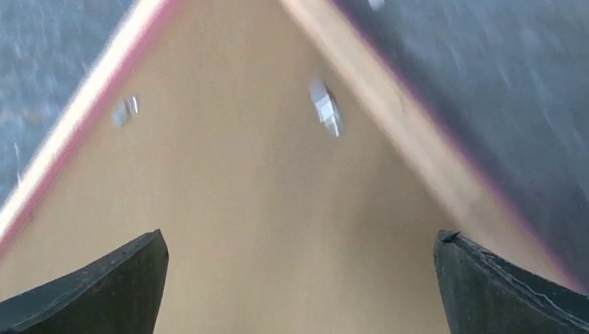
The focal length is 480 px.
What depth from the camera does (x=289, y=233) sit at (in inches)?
8.60

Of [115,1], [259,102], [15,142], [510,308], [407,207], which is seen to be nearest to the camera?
[510,308]

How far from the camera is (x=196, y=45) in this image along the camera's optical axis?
0.833 ft

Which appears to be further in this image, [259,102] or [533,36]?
[259,102]

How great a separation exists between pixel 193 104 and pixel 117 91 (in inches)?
2.55

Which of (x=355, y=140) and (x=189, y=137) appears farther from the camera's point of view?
(x=189, y=137)

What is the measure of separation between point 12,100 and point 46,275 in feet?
0.43

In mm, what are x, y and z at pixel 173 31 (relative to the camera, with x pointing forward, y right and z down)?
(264, -66, -74)

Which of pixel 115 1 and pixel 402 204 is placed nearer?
pixel 402 204

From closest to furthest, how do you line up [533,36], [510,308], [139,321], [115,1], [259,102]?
[510,308]
[139,321]
[533,36]
[259,102]
[115,1]

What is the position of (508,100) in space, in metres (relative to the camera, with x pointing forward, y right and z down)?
(0.172, 0.078, -0.024)

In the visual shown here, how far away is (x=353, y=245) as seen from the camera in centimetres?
20.1

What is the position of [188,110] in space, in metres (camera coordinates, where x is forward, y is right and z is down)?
(0.256, -0.056, -0.030)

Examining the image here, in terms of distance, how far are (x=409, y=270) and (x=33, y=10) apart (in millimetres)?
315

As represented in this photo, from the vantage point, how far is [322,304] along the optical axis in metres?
0.21

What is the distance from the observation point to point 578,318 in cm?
7.8

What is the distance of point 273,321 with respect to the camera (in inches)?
8.74

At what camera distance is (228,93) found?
241 millimetres

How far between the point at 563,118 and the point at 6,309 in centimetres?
16.9

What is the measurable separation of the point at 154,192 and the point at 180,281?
0.05 m

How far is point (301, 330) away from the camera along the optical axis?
21.3cm

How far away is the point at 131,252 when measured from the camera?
0.400 feet

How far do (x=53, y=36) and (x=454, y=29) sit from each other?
26.9 cm
